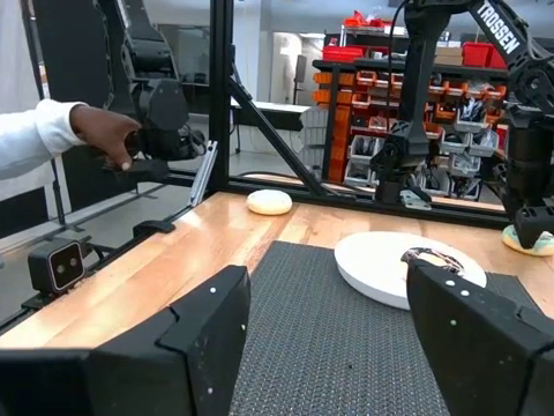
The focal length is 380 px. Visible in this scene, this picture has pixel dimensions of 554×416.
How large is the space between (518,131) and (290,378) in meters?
0.467

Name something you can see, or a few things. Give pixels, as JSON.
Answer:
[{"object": "white sleeve", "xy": [21, 141]}]

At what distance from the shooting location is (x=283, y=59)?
14.127 feet

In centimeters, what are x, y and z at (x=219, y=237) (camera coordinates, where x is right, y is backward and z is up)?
(-8.8, -58.9, -4.6)

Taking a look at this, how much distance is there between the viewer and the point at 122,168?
505mm

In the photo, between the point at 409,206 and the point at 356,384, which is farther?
the point at 409,206

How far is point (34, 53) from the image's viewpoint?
2103 millimetres

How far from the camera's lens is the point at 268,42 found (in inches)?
168.99

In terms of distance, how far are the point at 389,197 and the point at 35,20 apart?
7.640 feet

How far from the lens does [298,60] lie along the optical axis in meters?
4.265

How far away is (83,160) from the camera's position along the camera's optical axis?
2557mm

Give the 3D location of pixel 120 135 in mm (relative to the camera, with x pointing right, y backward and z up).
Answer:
(-201, -493, 93)

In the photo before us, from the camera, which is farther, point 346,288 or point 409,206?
point 409,206

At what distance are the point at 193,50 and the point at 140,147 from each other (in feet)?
14.526

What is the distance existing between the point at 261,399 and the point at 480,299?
0.866 ft

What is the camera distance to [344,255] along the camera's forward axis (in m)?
0.510

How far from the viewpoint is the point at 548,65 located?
1.576ft
